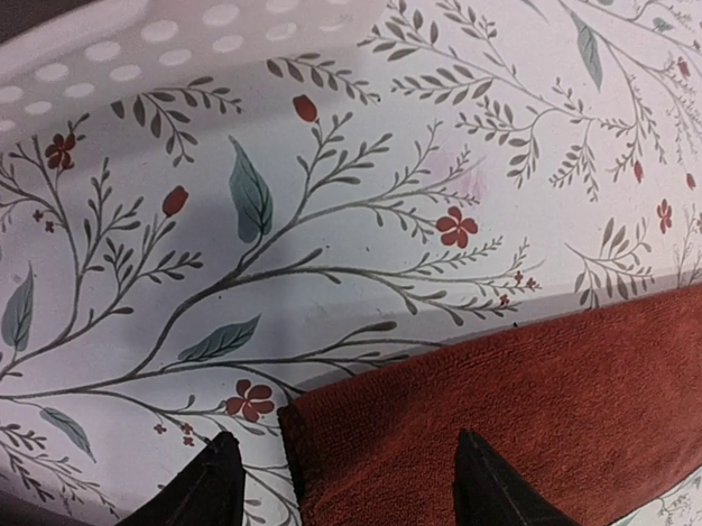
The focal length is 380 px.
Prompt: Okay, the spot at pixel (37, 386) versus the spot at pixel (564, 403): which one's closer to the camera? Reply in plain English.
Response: Looking at the spot at pixel (37, 386) and the spot at pixel (564, 403), what sits nearer the lens is the spot at pixel (37, 386).

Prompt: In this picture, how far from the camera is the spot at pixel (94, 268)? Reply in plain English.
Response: In this image, the depth of the spot at pixel (94, 268) is roughly 10.5 cm.

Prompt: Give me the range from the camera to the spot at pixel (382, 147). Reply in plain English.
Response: The depth of the spot at pixel (382, 147) is 12.0 cm.

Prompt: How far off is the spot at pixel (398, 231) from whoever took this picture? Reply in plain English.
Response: Seen from the camera, the spot at pixel (398, 231) lies at a depth of 12.3 cm.

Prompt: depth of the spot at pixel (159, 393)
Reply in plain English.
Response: From where the picture was taken, the spot at pixel (159, 393) is about 11.1 cm away.

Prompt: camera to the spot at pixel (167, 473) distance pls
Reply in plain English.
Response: The estimated depth of the spot at pixel (167, 473) from the camera is 11.3 cm.

